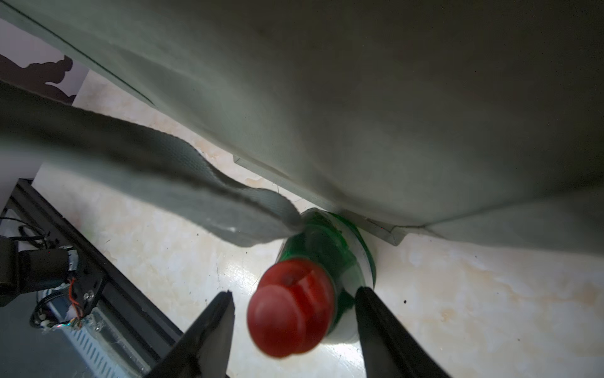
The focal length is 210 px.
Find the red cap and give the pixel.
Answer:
[291,307]

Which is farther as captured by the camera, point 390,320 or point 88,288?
point 88,288

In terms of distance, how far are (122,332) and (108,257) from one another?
12.4 cm

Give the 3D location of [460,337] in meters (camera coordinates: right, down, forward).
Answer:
(0.168, 0.147, 0.214)

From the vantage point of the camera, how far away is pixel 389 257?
24.7 centimetres

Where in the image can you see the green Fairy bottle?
[326,241]

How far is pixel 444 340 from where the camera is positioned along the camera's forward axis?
0.218 metres

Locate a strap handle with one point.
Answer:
(164, 170)

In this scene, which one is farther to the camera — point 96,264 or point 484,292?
point 96,264

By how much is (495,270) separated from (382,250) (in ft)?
0.353

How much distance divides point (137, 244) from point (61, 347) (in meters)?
0.212

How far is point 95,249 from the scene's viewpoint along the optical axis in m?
0.397

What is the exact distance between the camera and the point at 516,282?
0.686 feet

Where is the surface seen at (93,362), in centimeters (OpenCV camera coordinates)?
(-32.2, 27.0, 33.9)

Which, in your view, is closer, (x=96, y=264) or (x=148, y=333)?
(x=148, y=333)

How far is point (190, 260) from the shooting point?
327mm

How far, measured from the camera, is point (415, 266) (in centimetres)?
23.7

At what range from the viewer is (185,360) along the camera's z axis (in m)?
0.061

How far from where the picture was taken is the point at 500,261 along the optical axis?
0.216m

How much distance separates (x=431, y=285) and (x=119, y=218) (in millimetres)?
500
